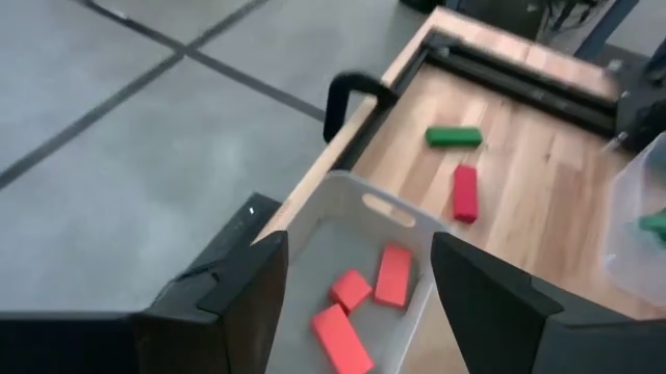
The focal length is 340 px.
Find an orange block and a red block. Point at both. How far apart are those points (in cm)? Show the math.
Orange block: pixel (396, 256), depth: about 35.5 cm
Red block: pixel (348, 354), depth: about 28.4 cm
Gap in the image plane: about 8.8 cm
Depth gap = 35.5 - 28.4 = 7.1 cm
Straight-line distance = sqrt(gap in the image plane^2 + depth gap^2) = sqrt(8.8^2 + 7.1^2) = 11.3 cm
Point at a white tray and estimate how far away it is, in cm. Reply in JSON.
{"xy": [340, 232], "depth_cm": 37.6}
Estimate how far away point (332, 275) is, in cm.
34.9
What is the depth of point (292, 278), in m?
0.344
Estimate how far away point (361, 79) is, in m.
0.472
